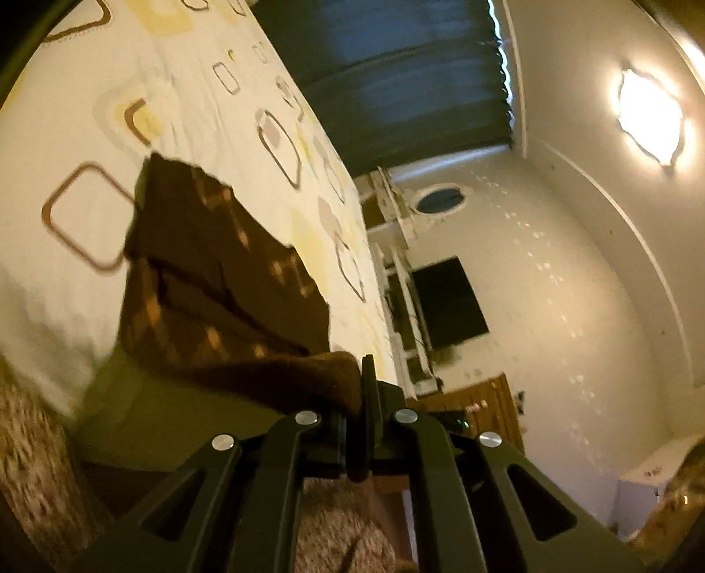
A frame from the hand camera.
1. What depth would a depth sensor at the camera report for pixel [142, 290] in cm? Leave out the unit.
19.9
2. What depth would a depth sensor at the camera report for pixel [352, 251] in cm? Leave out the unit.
111.6
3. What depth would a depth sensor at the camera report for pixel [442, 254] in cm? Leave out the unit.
256.6
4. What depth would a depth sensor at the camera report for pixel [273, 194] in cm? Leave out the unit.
56.2
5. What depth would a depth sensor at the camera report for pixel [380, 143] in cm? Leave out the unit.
285.8
